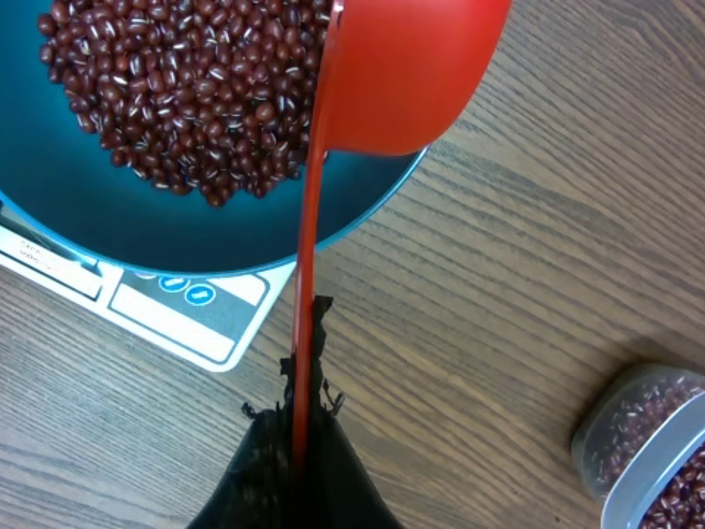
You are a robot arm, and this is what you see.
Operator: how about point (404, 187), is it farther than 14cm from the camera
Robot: Yes.
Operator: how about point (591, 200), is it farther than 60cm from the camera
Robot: No.
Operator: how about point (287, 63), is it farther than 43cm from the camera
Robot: No.
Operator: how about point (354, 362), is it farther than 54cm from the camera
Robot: No.
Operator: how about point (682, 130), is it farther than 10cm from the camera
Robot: Yes.
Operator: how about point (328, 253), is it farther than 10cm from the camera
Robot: Yes.
